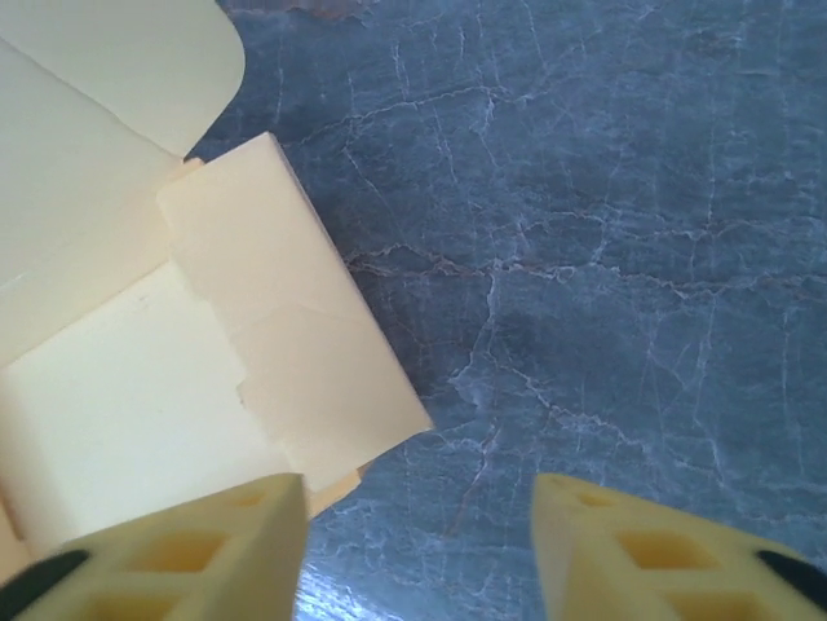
### How far would my fingertips travel in a straight line to get to the paper box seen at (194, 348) in m? Format: JSON
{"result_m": 0.130}

